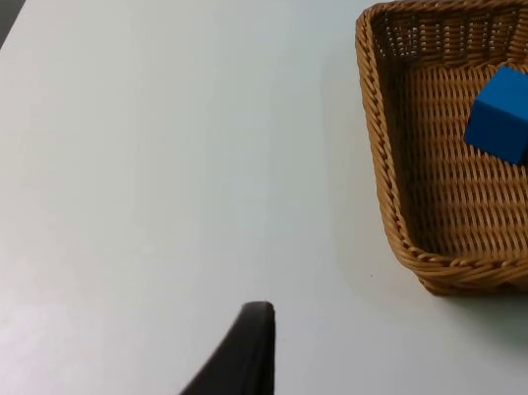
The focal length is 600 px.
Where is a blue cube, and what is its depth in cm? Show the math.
Location: (508, 113)
Edge pixels: (490, 153), (525, 73)
Span in pixels = sqrt((525 - 490)^2 + (153 - 73)^2) = 87 px
Actual span ≈ 7.1 cm
Distance from the camera = focal length * actual span / span in pixels = 600 * 7.1 / 87 = 49.0 cm
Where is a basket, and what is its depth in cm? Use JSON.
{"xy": [379, 170], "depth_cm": 43.9}
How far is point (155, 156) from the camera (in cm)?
53.7
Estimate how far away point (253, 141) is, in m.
0.55
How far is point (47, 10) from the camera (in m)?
0.69
